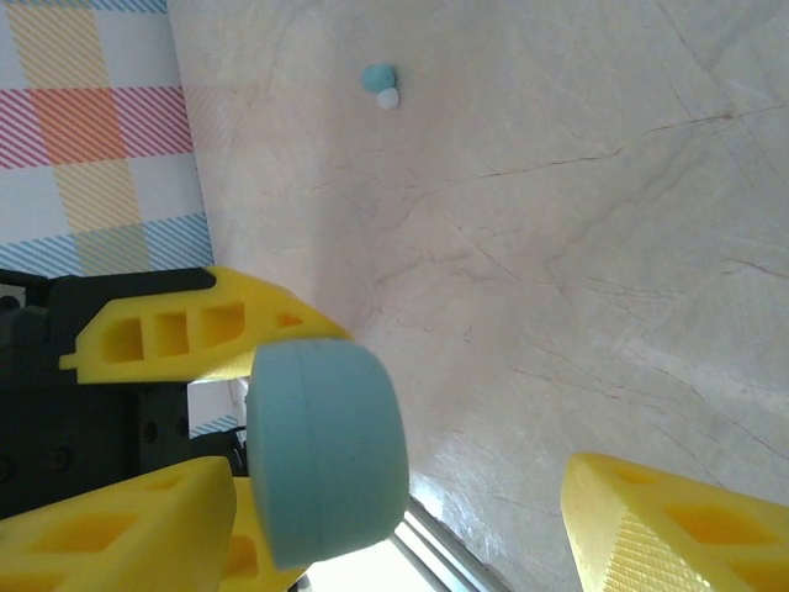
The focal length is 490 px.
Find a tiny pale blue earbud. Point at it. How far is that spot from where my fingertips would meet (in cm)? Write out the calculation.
Where the fingertips would meet: at (396, 480), depth ≈ 9.3 cm
Tiny pale blue earbud: at (379, 77), depth ≈ 26.4 cm
Ahead = object depth - fingertip depth = 26.4 - 9.3 = 17.1 cm
Right of the fingertips ≈ -0.7 cm
Down from the fingertips ≈ -15.6 cm
Straight-line distance = sqrt(ahead^2 + right^2 + down^2) = sqrt(17.1^2 + (-0.7)^2 + (-15.6)^2) = 23.2 cm
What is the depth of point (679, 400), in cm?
18.2
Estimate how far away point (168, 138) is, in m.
0.67
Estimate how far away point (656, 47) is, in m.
0.16
